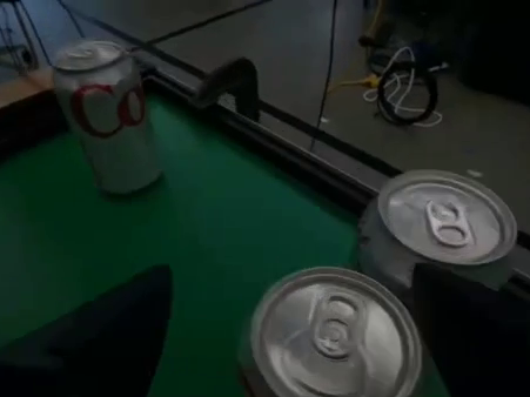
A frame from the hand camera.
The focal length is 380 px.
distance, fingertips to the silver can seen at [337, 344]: 0.03 m.
